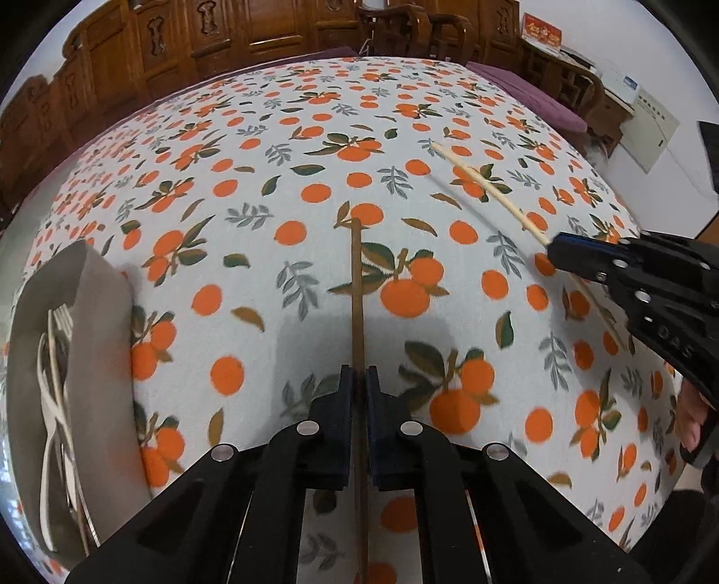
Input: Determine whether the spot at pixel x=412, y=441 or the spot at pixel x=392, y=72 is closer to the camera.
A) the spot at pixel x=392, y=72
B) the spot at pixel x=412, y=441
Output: B
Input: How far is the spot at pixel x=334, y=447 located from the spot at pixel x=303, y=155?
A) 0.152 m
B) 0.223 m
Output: B
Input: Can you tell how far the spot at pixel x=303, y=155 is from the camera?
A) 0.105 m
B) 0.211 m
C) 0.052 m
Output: B
